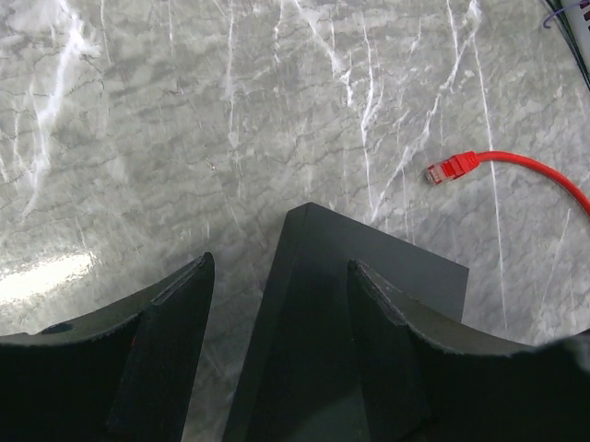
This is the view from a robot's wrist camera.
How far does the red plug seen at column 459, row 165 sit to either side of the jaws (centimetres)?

right: 10.5

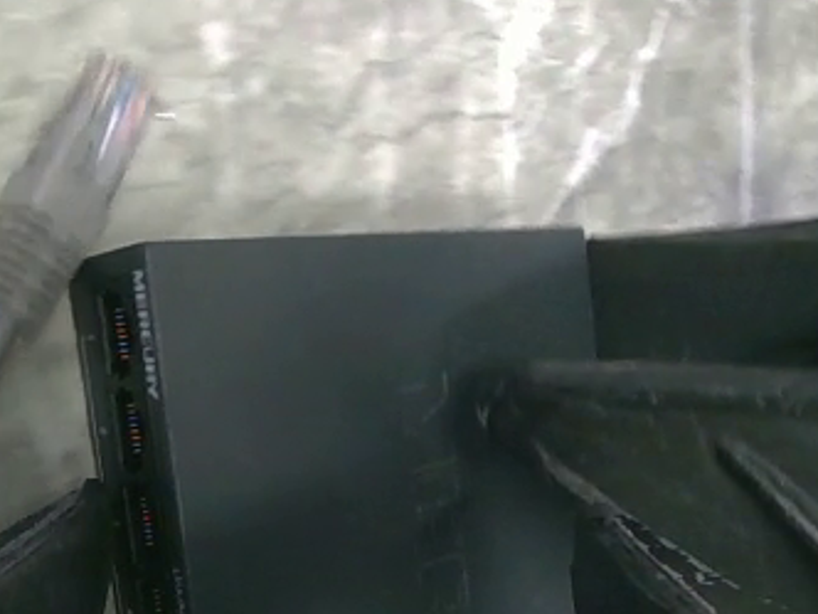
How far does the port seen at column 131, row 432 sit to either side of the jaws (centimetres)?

left: 3.0

